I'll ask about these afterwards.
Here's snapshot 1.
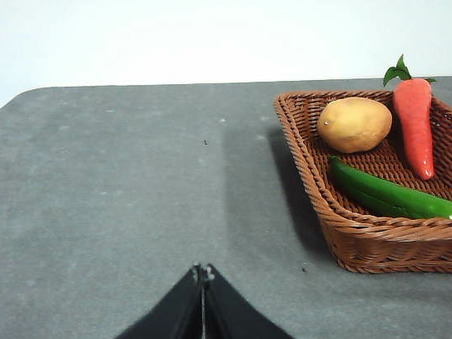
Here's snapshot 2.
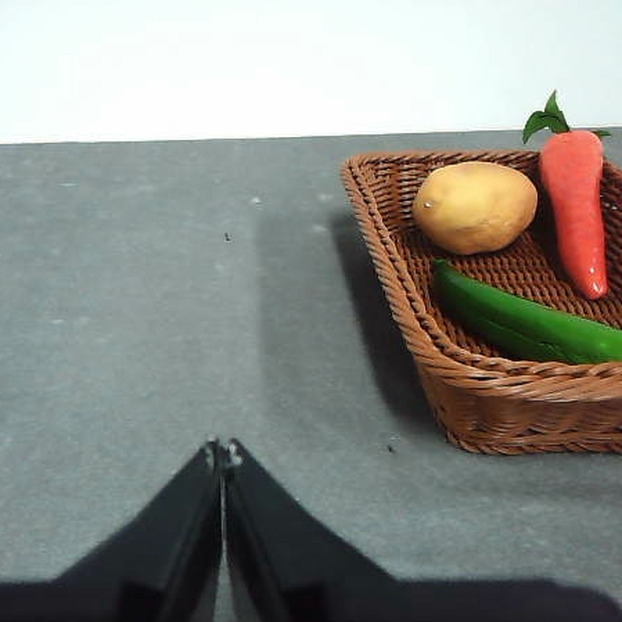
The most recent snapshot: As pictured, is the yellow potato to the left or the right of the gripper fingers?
right
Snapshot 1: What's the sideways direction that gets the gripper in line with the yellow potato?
right
